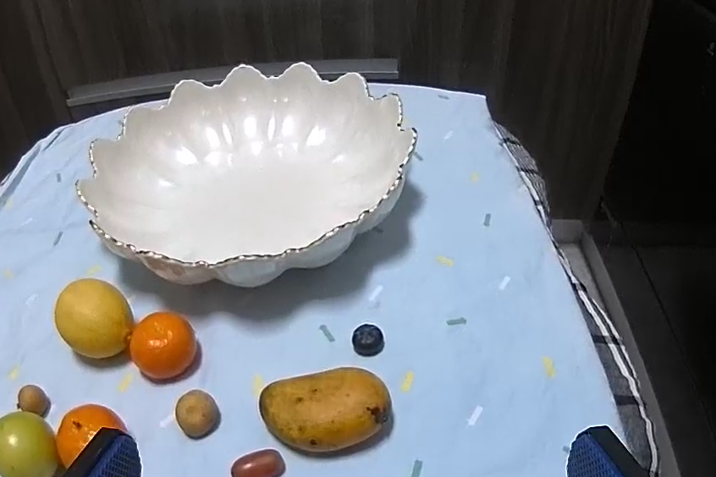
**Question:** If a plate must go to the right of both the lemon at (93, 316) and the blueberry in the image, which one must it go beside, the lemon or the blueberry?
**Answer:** The blueberry.

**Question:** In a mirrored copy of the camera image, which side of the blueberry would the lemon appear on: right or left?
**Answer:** Right.

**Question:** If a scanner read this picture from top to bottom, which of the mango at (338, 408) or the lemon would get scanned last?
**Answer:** The mango.

